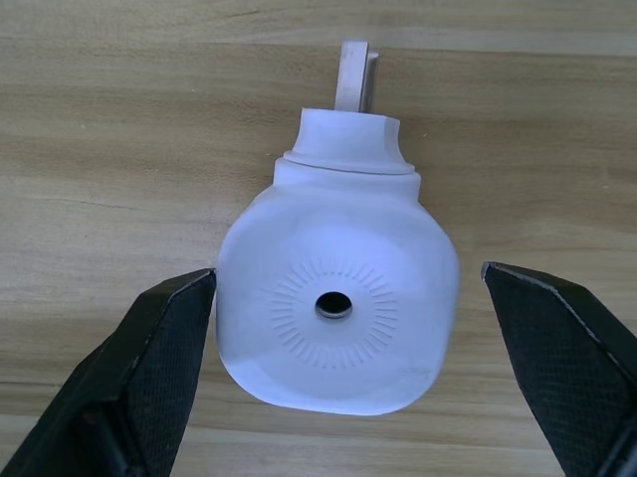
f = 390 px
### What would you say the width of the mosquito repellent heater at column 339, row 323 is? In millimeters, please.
approx. 48 mm

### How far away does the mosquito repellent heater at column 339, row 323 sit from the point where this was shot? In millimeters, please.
approx. 88 mm

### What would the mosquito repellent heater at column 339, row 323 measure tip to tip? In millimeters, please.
approx. 89 mm

